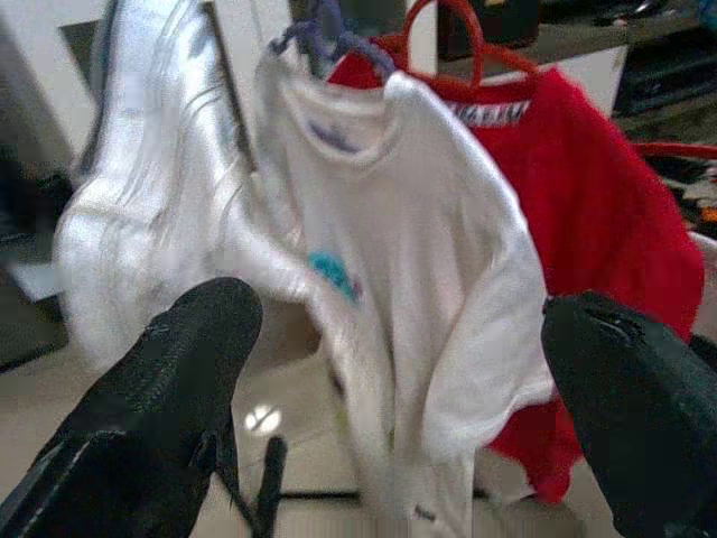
<question>camera to the spot at pixel (x=270, y=284) distance pls
In mm, please. Roughly is fine. Number only.</question>
<answer>232</answer>
<question>Find the distance between the spot at pixel (x=635, y=287) and the camera. In mm, please. Roughly is fine. Number only.</question>
<answer>278</answer>
<question>closer to camera: the spot at pixel (x=381, y=225) or the spot at pixel (x=390, y=104)?</question>
<answer>spot at pixel (x=390, y=104)</answer>
<question>Measure the spot at pixel (x=278, y=215) to the spot at pixel (x=635, y=287), straight line. In mm, please. Roughly is fine. Number only.</question>
<answer>354</answer>
<question>If I'm looking through this camera, how far away is the spot at pixel (x=539, y=109) in mm? Roughly is fine. Number only.</question>
<answer>289</answer>
<question>From where the camera stands, is the spot at pixel (x=546, y=107) or the spot at pixel (x=278, y=215) closer?</question>
<answer>spot at pixel (x=546, y=107)</answer>
